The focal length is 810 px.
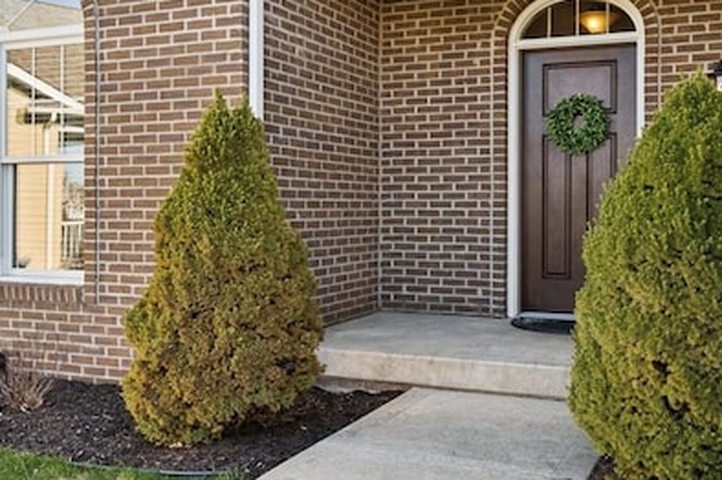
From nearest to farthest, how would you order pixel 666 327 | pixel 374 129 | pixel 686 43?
pixel 666 327, pixel 686 43, pixel 374 129

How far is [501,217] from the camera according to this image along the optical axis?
613cm

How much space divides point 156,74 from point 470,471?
3326 millimetres

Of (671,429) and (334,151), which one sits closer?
(671,429)

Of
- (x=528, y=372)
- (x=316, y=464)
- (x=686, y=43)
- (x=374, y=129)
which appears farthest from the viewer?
(x=374, y=129)

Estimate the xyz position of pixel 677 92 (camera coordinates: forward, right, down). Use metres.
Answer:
(3.05, 1.23, -0.57)

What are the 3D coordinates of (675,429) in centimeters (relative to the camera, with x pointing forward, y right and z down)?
(291, 115, 69)

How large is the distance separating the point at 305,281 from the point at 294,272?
0.29 ft

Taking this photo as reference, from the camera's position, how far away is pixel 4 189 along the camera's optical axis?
6.24 metres

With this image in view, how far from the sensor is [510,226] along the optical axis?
6119 mm

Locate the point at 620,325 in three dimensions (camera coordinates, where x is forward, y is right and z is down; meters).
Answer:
(3.00, 0.98, 0.32)

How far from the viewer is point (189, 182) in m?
4.28

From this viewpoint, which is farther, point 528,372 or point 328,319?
point 328,319

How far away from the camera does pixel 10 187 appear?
245 inches

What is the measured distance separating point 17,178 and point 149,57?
1551 millimetres

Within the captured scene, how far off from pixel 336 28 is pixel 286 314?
250 cm

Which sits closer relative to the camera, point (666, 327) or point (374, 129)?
point (666, 327)

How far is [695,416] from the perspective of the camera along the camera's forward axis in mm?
2871

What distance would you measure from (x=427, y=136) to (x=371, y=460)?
3.22m

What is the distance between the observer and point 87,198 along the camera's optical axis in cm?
571

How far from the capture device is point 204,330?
424 cm

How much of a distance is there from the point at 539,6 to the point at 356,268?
242 centimetres

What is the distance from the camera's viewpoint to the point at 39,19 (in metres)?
6.03
